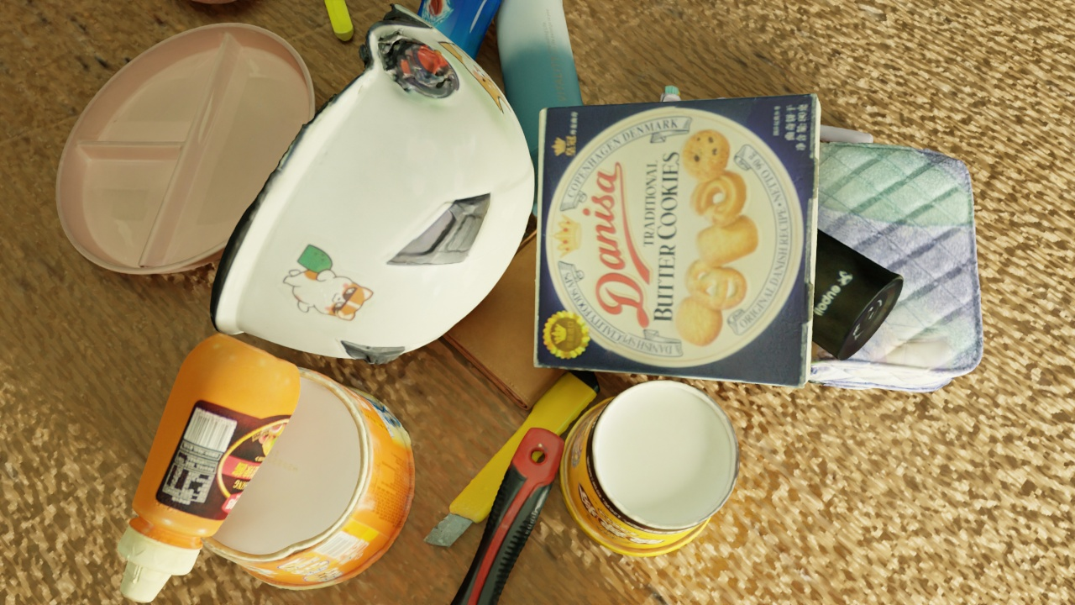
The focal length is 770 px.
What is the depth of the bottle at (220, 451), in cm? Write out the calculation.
Opposite edges: (257, 347), (132, 600)
Actual size ≈ 15.9 cm
Apparent size = √((257 − 132)² + (600 − 347)²) = 282 px
Distance from the camera = focal length × actual size ÷ apparent size = 770 × 15.9 ÷ 282 = 43.4 cm
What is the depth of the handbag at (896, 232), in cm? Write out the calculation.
Opposite edges: (896, 145), (896, 391)
Actual size ≈ 19.3 cm
Apparent size = 391 − 145 = 246 px
Distance from the camera = focal length × actual size ÷ apparent size = 770 × 19.3 ÷ 246 = 60.4 cm
